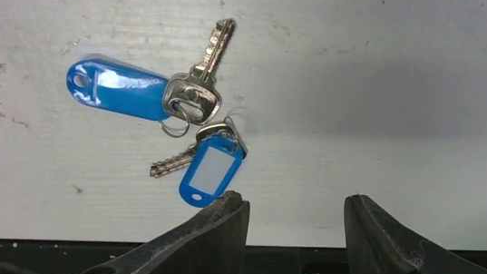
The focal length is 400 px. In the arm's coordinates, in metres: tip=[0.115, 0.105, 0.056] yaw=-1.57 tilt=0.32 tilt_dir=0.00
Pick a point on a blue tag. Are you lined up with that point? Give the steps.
Blue tag: at (218, 159)
Spot straight below the gripper: (295, 130)
Offset right in the image ≈ -0.039 m
Offset up in the image ≈ -0.015 m
Image right, in the arm's axes = (cos(yaw), sin(yaw)) = (cos(-1.57), sin(-1.57)) = (0.001, -1.000)
Image up, in the arm's axes = (-sin(yaw), cos(yaw)) = (1.000, 0.001)
Move = offset right · image right + offset up · image up = -0.039 · (0.001, -1.000) + (-0.015) · (1.000, 0.001) = (-0.015, 0.039) m
Target = tip + move = (0.115, 0.105) + (-0.015, 0.039) = (0.100, 0.144) m
Length of the move = √((-0.015)² + 0.039²) = 0.042 m
Lined up (within 0.02 m)? 0.042 ≥ 0.02, so no
